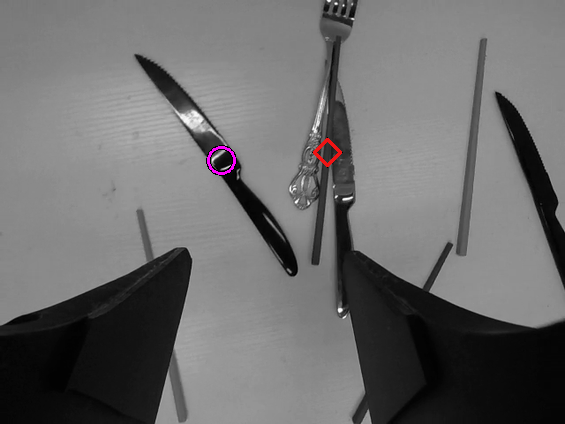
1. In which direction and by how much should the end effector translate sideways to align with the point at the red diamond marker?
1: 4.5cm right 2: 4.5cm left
1: 4.5cm right
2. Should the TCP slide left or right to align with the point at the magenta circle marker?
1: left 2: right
1: left
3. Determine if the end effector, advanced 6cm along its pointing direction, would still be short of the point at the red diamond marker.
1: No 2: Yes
2: Yes
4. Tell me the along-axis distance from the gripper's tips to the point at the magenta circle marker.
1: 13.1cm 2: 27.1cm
1: 13.1cm
